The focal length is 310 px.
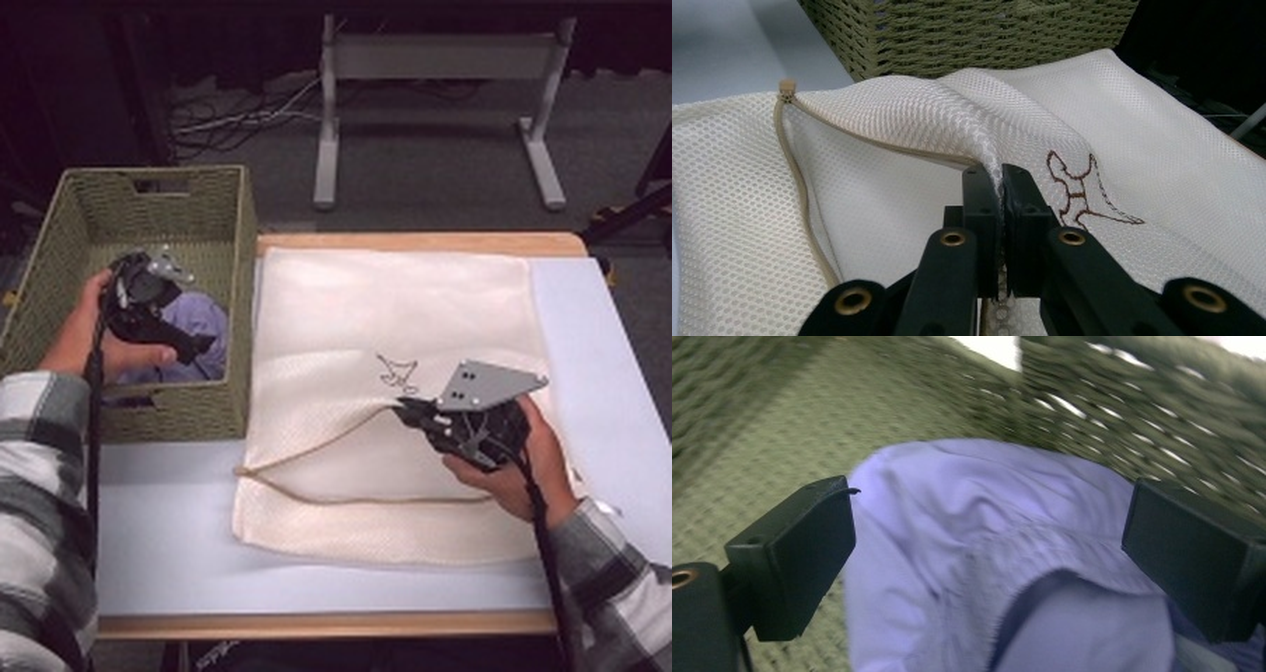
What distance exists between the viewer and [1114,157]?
0.941 ft

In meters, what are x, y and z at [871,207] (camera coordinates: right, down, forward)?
(-0.065, 0.027, 0.206)

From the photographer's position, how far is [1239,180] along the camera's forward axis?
0.287 metres

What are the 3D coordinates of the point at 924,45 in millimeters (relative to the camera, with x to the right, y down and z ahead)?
(-38, -106, 262)

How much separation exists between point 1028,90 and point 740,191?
27.0cm

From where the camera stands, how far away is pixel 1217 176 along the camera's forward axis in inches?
11.32

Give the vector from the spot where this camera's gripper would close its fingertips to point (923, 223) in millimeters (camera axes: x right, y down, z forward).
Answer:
(-39, 31, 93)

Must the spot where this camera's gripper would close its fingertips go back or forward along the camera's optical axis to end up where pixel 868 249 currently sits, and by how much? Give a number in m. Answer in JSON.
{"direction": "forward", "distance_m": 0.077}

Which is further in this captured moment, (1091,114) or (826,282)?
(1091,114)

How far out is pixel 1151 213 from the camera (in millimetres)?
253

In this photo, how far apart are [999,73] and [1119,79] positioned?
0.472ft

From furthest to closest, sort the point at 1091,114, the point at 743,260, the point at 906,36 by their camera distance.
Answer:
the point at 1091,114, the point at 906,36, the point at 743,260

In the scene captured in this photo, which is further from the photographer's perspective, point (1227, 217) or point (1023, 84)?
point (1023, 84)

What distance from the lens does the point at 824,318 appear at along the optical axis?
52mm

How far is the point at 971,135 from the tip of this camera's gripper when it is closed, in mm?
28

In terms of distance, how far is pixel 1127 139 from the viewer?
0.999 feet

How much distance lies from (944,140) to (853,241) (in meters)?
0.097

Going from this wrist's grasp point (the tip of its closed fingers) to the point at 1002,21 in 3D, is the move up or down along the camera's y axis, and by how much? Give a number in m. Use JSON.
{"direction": "up", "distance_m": 0.148}

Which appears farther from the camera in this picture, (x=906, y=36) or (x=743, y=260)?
(x=906, y=36)

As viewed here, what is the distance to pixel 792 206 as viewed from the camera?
194mm

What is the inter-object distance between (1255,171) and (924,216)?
0.323 m

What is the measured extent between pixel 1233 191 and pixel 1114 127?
11.9 centimetres

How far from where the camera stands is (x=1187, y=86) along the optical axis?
1640 millimetres

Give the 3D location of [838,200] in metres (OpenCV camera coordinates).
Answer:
(-0.088, 0.022, 0.205)

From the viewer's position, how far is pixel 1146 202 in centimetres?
26.0

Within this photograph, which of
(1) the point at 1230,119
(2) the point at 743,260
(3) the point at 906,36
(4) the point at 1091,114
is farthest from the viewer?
(1) the point at 1230,119

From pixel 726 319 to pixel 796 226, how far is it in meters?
0.056
